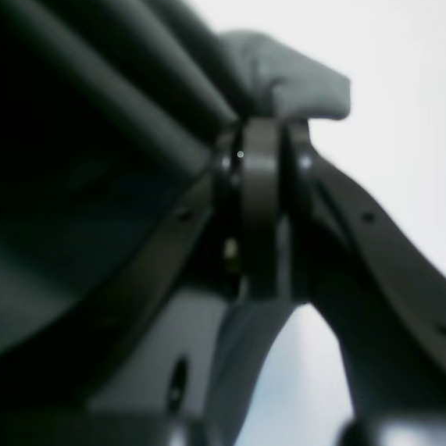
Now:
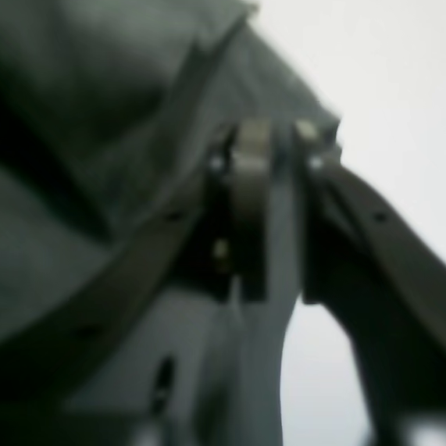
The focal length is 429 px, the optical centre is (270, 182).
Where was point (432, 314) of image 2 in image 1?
on the gripper
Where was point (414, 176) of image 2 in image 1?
hidden
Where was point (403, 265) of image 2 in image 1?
on the gripper
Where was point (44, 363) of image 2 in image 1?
on the gripper
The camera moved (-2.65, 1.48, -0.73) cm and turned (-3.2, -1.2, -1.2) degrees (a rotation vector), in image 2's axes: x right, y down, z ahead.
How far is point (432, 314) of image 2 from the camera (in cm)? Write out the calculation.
In image 1: it moves with the camera, so can't triangulate
Depth ≈ 5.9 cm
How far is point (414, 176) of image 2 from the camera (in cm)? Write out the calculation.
In image 1: hidden, so can't triangulate
Depth ≈ 29.2 cm
